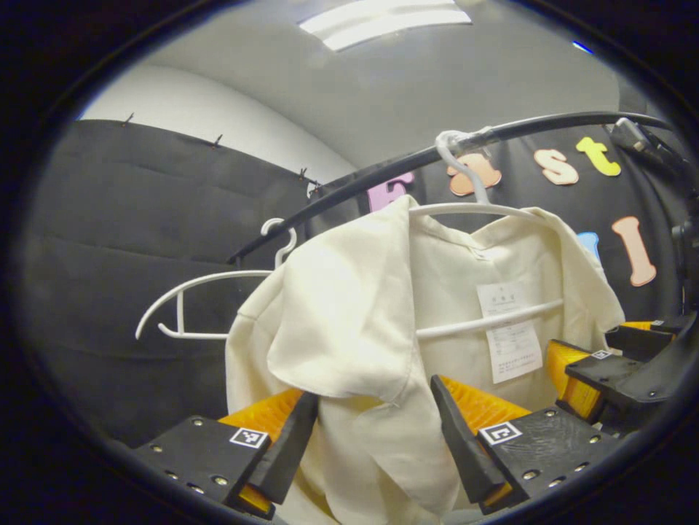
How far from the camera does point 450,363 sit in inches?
6.04

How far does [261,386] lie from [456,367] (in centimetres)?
15.1

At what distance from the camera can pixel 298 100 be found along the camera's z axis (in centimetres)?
147.1

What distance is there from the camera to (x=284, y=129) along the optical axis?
5.037 feet

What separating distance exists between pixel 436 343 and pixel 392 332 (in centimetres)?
6.8

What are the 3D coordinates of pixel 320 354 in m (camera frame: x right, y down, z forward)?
(-0.016, 0.054, 0.112)

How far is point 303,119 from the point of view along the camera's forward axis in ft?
5.541

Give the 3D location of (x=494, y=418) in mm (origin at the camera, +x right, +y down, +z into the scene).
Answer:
(65, 84, 69)

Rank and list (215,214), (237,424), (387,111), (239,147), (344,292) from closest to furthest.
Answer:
(237,424)
(344,292)
(215,214)
(239,147)
(387,111)

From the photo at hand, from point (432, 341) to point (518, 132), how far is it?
239 mm

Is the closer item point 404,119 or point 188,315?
point 188,315

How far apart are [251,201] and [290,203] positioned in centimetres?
25.4

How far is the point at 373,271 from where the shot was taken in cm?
13.7

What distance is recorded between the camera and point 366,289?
131 mm

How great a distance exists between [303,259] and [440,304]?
0.112 metres

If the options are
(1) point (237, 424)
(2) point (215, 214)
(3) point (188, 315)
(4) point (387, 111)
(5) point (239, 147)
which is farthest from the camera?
(4) point (387, 111)

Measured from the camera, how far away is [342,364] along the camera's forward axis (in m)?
0.104

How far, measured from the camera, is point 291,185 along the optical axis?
4.290ft

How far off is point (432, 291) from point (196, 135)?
1.433 m

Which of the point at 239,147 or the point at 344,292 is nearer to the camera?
the point at 344,292

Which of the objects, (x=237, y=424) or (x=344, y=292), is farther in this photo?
(x=344, y=292)

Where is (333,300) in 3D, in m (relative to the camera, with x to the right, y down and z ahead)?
(-0.009, 0.024, 0.129)

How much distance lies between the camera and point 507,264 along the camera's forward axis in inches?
7.19
